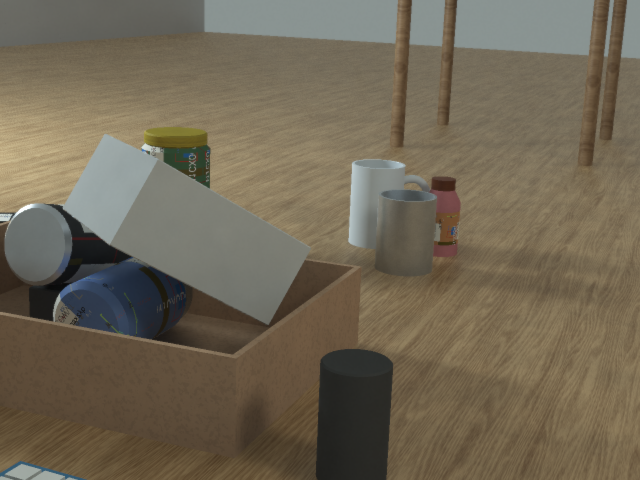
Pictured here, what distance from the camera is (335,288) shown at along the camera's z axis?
87.1cm

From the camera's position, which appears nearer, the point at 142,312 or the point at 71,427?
the point at 71,427

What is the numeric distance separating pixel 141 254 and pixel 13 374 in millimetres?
134

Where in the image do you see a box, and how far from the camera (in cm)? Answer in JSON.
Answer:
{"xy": [185, 229], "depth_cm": 78.3}

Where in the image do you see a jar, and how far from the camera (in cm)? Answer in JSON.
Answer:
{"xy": [125, 300], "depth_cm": 84.5}

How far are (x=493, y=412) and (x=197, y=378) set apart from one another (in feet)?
0.813

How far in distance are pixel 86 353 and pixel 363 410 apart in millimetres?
219

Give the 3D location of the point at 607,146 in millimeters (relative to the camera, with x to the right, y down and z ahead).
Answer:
(623, -203, 2196)

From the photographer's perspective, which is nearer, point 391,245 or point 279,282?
point 279,282

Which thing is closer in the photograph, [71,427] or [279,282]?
[71,427]

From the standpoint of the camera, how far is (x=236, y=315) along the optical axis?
0.986 m

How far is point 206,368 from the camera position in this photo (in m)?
0.707

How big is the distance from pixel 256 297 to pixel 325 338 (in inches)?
2.99

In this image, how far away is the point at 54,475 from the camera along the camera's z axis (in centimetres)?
64.6

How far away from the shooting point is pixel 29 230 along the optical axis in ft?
2.980

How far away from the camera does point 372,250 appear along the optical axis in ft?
4.192

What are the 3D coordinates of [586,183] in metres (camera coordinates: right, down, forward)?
(0.466, -0.099, 1.771)

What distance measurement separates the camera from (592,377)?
2.918 feet

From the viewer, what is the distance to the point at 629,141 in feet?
7.483
